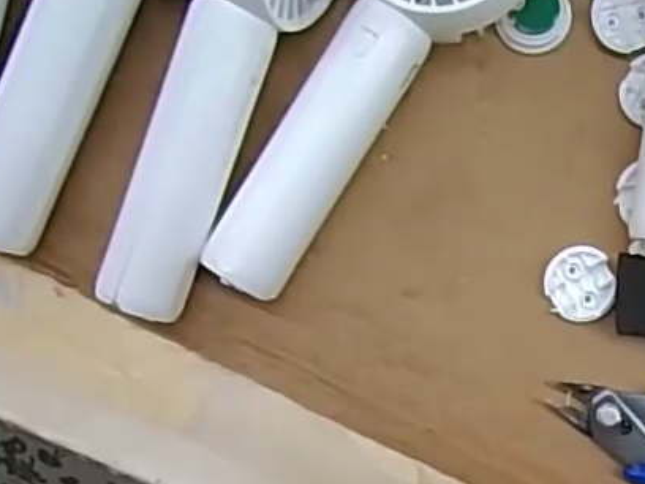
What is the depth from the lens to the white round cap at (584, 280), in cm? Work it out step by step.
Edges: (580, 245), (580, 325)
Actual size across the line of sight ≈ 2.4 cm
Size in the image = 325 − 245 = 80 px
Focal length ≈ 940 px
Depth = focal length × actual size / size in the image = 940 × 2.4 / 80 = 28.2 cm
